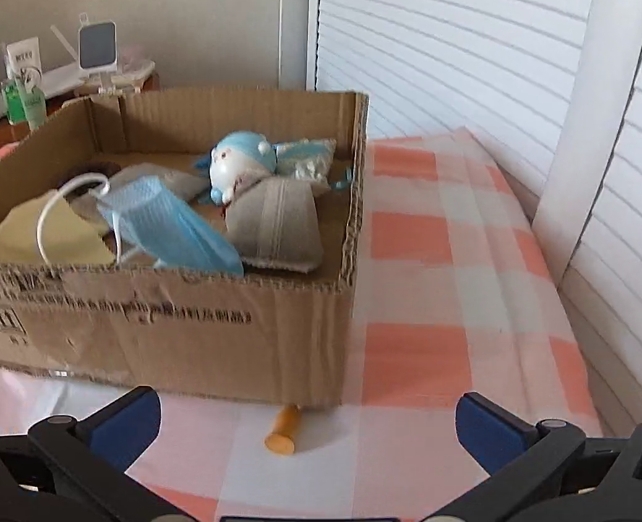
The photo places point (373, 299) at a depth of 266 mm.
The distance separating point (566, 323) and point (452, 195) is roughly 147 mm.
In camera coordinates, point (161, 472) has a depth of 180 mm.
